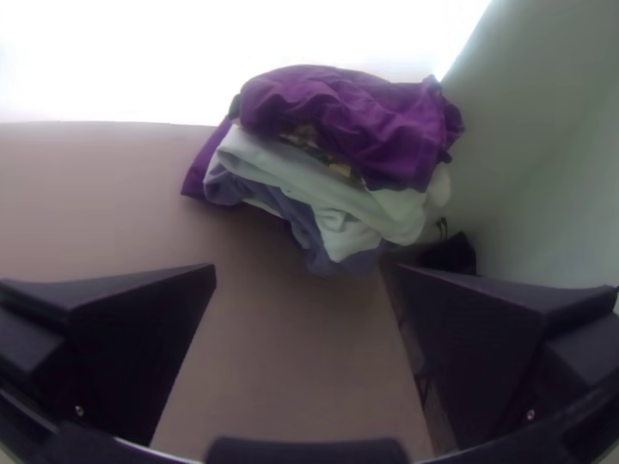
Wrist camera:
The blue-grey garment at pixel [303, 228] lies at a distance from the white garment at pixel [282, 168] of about 3 in.
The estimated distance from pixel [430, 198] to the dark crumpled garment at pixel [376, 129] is 4 in.
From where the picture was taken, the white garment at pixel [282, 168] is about 12 in away.
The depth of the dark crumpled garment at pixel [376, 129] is 11 in.
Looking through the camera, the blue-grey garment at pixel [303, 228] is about 14 in away.
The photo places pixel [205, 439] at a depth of 10 in.
